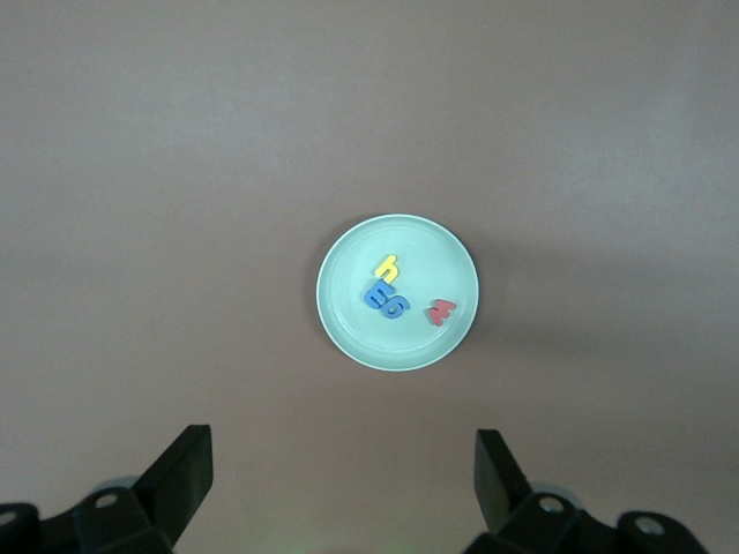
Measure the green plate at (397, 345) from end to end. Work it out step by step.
True size ≈ 20.1 cm
Opposite edges: (315, 292), (478, 292)
Size in the image = 478 − 315 = 163 px
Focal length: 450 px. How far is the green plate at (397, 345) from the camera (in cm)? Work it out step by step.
Distance from the camera = focal length × true size ÷ size in the image = 450 × 20.1 ÷ 163 = 55.5 cm
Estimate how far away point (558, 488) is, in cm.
64.2
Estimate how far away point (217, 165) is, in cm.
54.1
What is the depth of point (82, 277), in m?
0.57
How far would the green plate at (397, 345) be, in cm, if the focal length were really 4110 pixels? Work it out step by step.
Distance from the camera = focal length × true size ÷ size in the image = 4110 × 20.1 ÷ 163 = 506.8 cm
